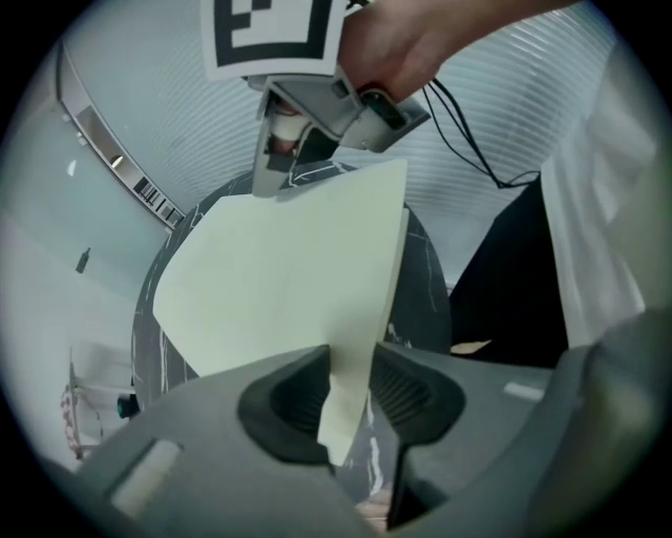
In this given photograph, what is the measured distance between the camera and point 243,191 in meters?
0.36

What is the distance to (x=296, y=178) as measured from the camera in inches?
12.81
